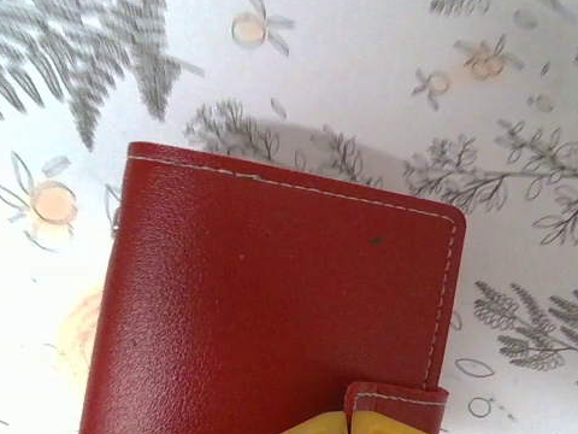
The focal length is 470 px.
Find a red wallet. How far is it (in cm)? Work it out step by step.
Position in the image: (275, 298)
Edge pixels: (95, 342), (443, 403)
Apparent span = sqrt((443 - 95)**2 + (403 - 342)**2) = 353 px
Physical span ~ 7.1 cm
Depth = focal length * physical span / apparent span = 470 * 7.1 / 353 = 9.5 cm
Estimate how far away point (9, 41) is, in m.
0.117
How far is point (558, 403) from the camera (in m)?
0.134
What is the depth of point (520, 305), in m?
0.132
